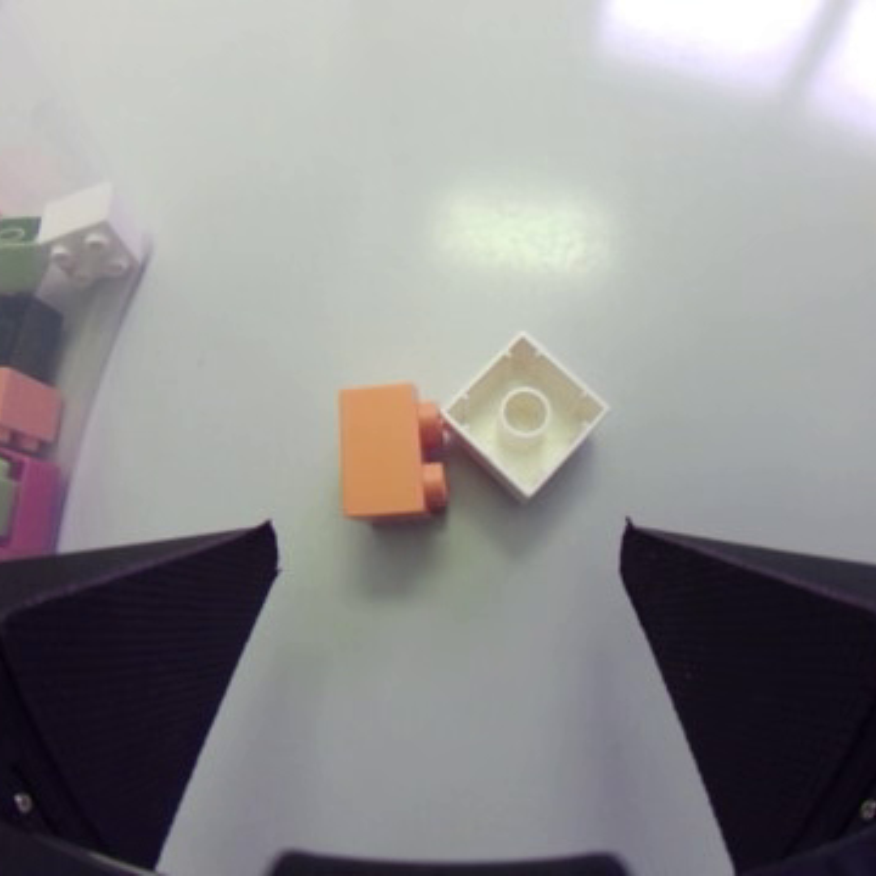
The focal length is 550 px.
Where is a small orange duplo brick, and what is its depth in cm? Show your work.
Position in the image: (385, 456)
Edges: (391, 385), (394, 516)
Size in pixels = √((394 − 391)² + (516 − 385)²) = 131 px
Real size ≈ 3.1 cm
Distance from the camera = focal length × real size ÷ size in pixels = 550 × 3.1 ÷ 131 = 13.0 cm
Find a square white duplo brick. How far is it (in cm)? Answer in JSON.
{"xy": [524, 414], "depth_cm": 14.5}
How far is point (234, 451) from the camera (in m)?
0.164
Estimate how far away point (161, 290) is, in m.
0.182
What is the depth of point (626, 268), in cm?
17.3
